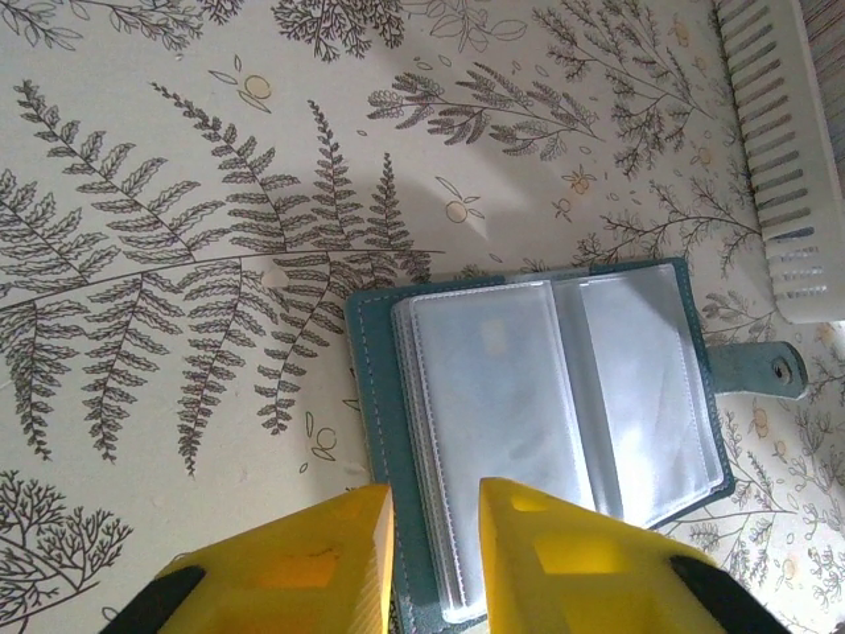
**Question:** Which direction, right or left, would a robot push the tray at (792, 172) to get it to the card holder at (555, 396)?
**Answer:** Left.

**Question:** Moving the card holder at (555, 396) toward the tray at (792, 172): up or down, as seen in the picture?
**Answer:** Up.

